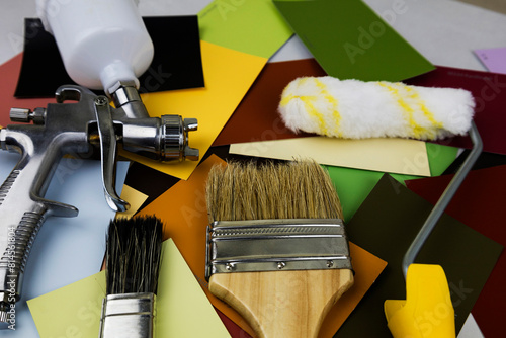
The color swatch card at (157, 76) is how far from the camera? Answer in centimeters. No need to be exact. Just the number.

42

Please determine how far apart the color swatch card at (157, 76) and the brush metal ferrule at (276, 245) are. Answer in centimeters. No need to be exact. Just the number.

15

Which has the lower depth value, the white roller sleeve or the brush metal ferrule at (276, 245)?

brush metal ferrule

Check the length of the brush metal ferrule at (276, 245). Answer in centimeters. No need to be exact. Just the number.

7

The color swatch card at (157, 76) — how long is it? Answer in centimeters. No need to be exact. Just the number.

11

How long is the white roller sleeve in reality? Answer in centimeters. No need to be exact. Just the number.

11

